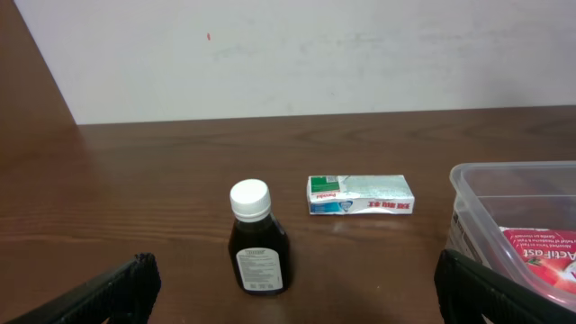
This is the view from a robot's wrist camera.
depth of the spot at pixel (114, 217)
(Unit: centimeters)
Approx. 37.7cm

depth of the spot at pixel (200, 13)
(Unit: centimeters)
Approx. 51.3cm

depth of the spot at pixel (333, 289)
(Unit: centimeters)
Approx. 26.8cm

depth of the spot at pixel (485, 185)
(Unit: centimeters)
Approx. 25.4cm

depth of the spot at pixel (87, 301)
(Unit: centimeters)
Approx. 6.5cm

